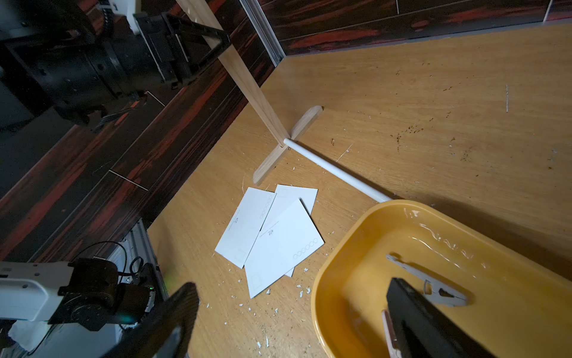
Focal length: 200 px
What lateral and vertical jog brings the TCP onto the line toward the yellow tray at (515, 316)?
right 201mm / down 95mm
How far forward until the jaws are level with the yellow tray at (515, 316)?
47mm
